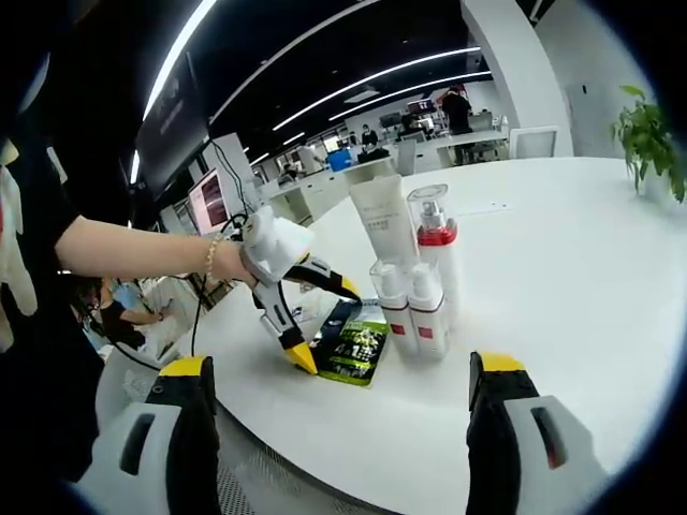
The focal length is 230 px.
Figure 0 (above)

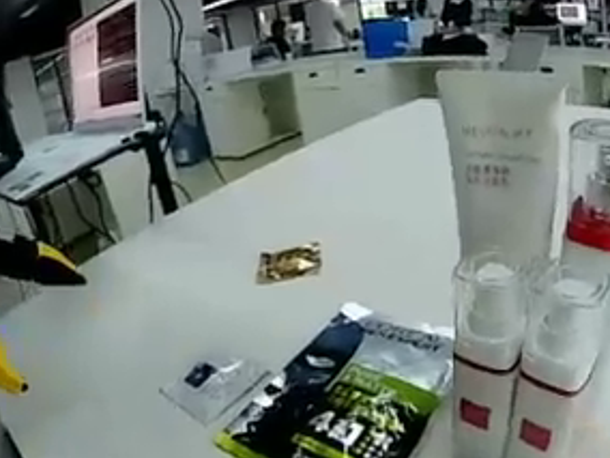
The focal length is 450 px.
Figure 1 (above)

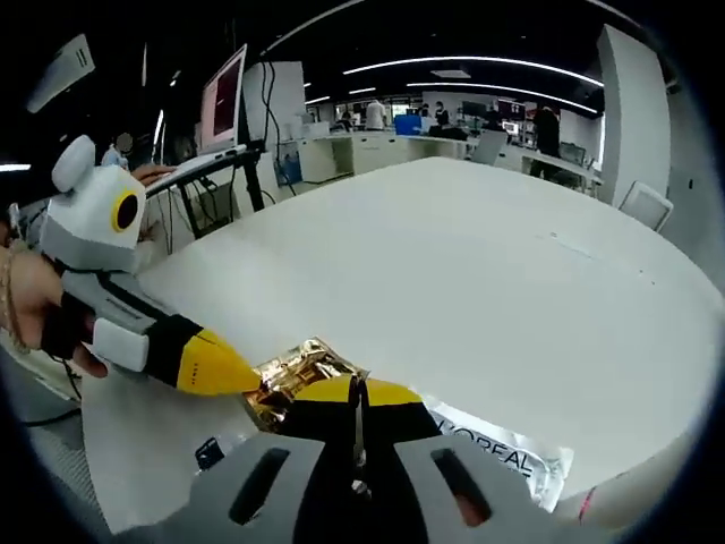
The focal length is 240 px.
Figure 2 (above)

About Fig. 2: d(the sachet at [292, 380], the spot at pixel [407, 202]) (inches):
14.0
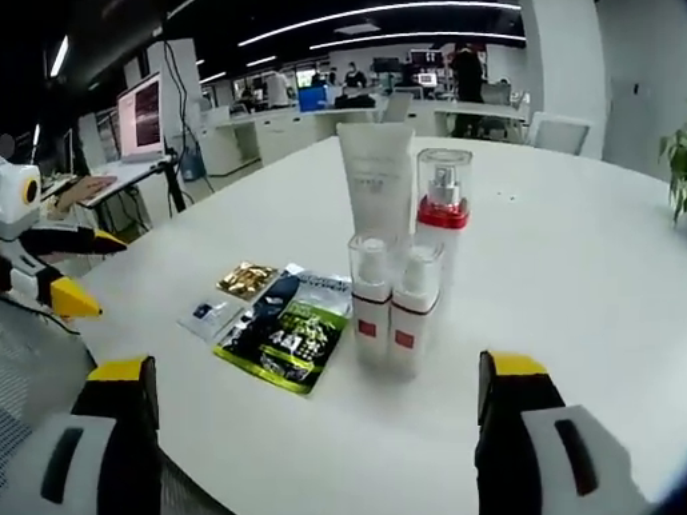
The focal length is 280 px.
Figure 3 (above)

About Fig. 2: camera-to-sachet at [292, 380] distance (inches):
5.3
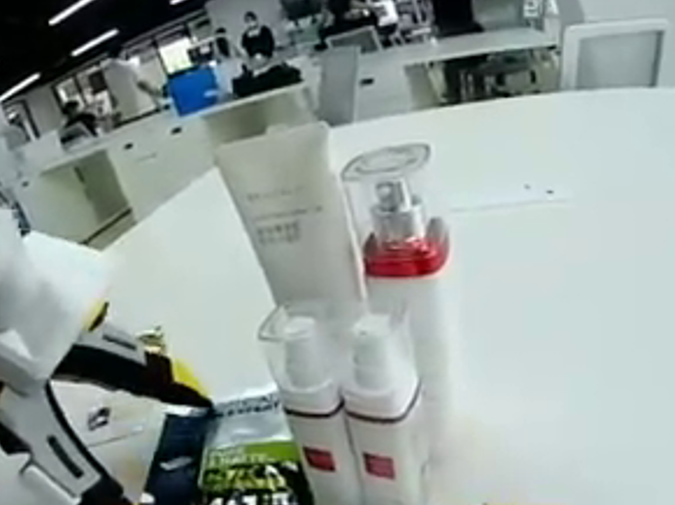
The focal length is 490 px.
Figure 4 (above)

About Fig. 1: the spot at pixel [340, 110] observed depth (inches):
115.8
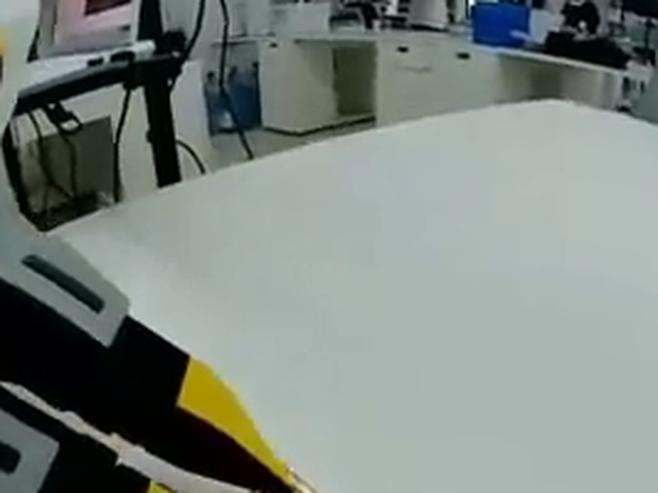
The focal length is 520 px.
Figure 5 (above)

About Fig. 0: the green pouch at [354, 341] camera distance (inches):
11.5
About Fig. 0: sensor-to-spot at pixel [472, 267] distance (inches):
12.7
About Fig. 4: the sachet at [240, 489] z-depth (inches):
10.5
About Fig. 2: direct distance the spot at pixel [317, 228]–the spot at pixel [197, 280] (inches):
7.2
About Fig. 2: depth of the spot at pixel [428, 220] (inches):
13.1
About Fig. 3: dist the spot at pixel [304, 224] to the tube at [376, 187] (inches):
11.3
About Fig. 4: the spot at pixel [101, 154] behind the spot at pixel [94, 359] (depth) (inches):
129.0
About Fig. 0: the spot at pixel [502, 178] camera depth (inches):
23.5
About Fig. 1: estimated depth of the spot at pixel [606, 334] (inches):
6.6
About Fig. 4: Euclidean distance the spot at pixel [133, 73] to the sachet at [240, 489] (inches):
192.8
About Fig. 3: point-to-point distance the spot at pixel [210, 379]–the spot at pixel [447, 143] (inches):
39.1
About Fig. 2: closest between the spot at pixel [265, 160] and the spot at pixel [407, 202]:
spot at pixel [407, 202]
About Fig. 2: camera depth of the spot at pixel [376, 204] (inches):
15.8
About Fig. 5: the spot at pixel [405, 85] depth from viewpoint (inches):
108.0
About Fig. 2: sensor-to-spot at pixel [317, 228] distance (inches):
13.3
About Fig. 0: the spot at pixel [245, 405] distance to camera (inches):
9.8
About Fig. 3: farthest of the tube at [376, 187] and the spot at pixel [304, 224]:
spot at pixel [304, 224]
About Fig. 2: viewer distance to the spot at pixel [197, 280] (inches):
9.9
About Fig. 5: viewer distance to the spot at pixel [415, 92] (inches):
106.4
